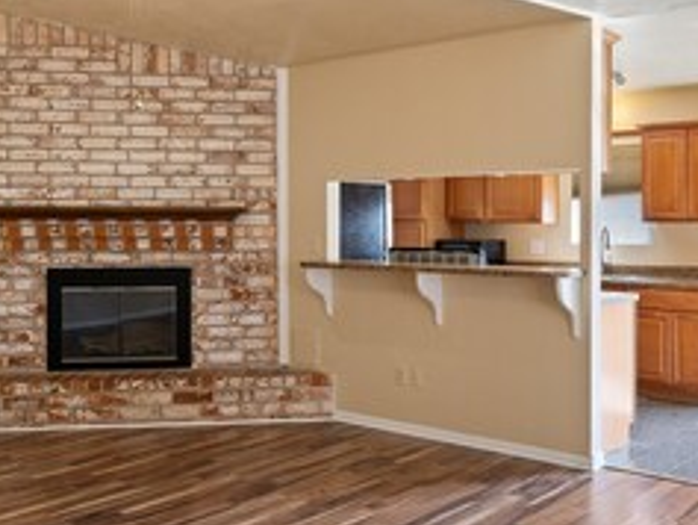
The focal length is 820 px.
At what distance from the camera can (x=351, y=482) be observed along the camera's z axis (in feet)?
13.8

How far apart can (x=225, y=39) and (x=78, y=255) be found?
176 centimetres

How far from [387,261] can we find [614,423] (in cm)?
190

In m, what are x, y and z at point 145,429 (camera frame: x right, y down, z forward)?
(-1.25, 1.06, 5.50)

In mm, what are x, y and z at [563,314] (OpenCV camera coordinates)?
(1231, 289, 4459)

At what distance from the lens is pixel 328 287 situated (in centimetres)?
567

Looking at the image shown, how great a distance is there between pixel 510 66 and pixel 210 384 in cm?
285

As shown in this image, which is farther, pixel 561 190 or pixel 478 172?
pixel 561 190

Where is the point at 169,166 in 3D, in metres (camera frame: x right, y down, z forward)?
(-1.19, -0.67, 5.87)

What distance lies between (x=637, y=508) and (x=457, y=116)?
2.45 meters

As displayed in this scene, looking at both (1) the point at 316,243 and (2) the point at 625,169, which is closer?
(1) the point at 316,243

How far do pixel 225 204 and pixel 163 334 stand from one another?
991mm

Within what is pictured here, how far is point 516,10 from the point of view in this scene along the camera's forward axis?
13.9 ft

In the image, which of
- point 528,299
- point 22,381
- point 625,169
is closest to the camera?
point 528,299

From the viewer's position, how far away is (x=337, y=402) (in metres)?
5.67

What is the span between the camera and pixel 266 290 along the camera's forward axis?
19.5ft

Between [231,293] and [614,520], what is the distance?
10.7ft

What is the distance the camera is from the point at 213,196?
5.90 metres

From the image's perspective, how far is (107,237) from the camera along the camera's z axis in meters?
5.80

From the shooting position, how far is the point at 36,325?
580cm

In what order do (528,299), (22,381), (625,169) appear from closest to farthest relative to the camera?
1. (528,299)
2. (22,381)
3. (625,169)

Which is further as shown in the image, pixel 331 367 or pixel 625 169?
pixel 625 169

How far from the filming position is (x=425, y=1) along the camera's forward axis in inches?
169
